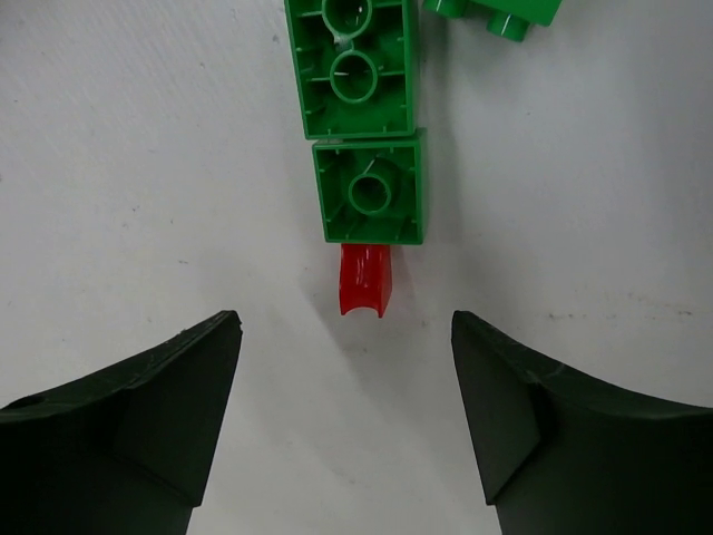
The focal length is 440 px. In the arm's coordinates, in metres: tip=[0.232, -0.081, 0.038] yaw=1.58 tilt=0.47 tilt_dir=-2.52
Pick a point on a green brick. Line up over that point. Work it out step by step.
Green brick: at (370, 181)
Spot straight below the gripper: (350, 306)
Error right in the picture: about 0.006 m
Error up in the picture: about 0.046 m
Picture right, in the arm's axes = (cos(yaw), sin(yaw)) = (cos(1.58), sin(1.58)) = (-0.009, 1.000)
Picture up, in the arm's axes = (-sin(yaw), cos(yaw)) = (-1.000, -0.009)
Move = error right * picture right + error up * picture up = 0.006 * (-0.009, 1.000) + 0.046 * (-1.000, -0.009) = (-0.046, 0.006) m
Goal = tip + move = (0.232, -0.081) + (-0.046, 0.006) = (0.186, -0.075) m
Distance to move = sqrt((-0.046)^2 + 0.006^2) = 0.046 m
Lined up already (within 0.02 m)? 0.046 >= 0.02, so no
